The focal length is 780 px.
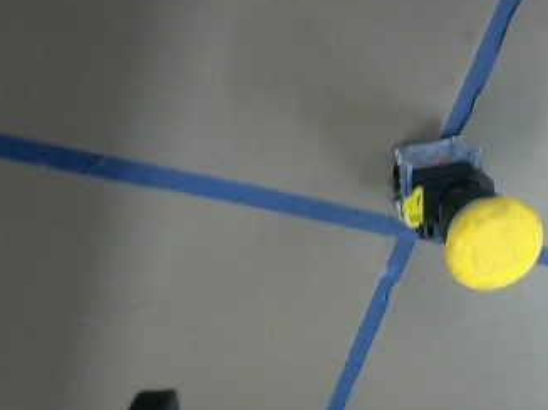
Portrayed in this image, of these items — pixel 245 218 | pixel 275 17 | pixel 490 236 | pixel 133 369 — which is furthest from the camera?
pixel 133 369

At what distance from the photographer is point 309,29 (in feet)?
1.012

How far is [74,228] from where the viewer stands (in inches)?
12.90

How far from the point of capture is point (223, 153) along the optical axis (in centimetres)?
32.5

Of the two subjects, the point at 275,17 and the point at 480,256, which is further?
the point at 275,17

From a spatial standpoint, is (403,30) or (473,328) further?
(473,328)

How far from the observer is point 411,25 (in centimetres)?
31.5

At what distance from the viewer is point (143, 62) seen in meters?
0.303

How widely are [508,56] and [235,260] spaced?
0.148m

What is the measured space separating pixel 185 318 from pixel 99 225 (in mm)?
59

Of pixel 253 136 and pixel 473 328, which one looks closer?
pixel 253 136

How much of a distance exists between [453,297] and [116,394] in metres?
0.166

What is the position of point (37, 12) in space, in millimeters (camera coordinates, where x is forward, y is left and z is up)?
(289, 83, 68)

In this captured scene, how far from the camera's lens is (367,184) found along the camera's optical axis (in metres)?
0.344

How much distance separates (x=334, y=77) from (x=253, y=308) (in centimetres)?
11.3

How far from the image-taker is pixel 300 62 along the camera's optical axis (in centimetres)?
31.4

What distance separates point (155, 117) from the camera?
31.3cm

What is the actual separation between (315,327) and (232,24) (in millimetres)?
149

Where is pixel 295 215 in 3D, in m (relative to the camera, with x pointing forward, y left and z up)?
(0.344, -0.010, -0.004)

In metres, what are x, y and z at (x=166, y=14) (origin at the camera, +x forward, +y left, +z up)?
(0.297, 0.039, 0.071)

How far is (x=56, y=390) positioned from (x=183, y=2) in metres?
0.182

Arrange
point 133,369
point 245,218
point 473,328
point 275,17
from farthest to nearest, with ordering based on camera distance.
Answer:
point 473,328 → point 133,369 → point 245,218 → point 275,17

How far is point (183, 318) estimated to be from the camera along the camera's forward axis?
0.356 meters
